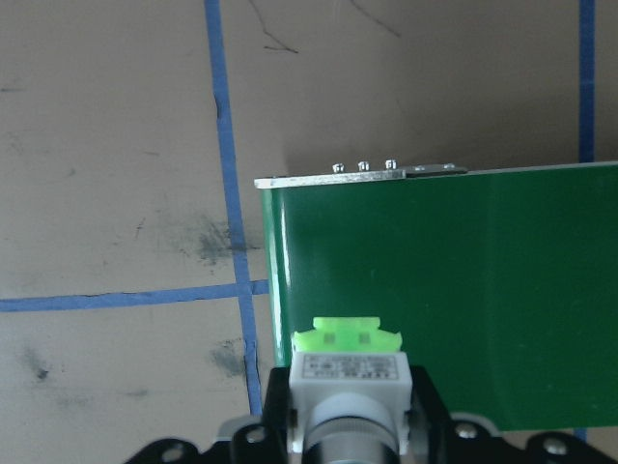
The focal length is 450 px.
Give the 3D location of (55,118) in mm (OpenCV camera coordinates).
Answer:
(-182, -78, 312)

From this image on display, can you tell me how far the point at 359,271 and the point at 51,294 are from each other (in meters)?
0.238

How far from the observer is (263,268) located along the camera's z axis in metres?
0.322

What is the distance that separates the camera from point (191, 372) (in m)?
0.337

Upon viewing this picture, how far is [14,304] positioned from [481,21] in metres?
0.389

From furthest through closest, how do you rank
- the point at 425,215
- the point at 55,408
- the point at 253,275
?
the point at 55,408 > the point at 253,275 > the point at 425,215

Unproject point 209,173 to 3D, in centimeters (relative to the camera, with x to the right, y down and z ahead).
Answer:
(-7.4, -3.9, 31.3)

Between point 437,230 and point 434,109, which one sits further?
point 434,109

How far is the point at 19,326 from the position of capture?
33.8 cm

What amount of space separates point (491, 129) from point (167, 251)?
241 millimetres

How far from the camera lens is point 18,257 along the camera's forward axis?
329 mm

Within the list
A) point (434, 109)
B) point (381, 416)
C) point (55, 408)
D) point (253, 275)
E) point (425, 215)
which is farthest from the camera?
point (55, 408)

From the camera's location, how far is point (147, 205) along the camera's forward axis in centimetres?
31.9

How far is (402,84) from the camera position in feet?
0.979

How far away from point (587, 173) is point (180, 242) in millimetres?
259

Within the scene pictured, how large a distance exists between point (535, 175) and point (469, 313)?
0.083 m

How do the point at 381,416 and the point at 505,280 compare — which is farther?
the point at 505,280

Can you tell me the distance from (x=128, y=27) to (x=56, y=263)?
0.578 feet

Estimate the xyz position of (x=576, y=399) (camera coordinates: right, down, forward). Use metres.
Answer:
(0.150, 0.097, 0.253)

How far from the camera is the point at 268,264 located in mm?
254

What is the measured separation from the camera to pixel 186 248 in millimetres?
322

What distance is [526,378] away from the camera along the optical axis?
25.3cm

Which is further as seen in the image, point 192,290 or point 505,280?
point 192,290
